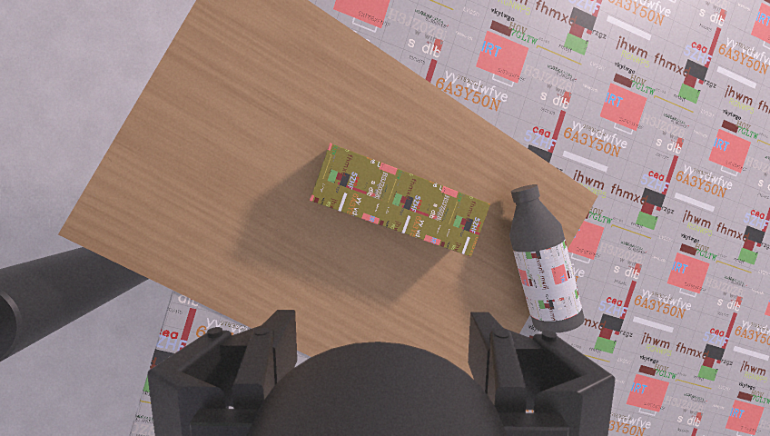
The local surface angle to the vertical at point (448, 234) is 90°.
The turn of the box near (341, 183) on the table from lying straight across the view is 20°.
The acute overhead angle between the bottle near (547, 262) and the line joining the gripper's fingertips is 72°.
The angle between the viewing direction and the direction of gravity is 11°.
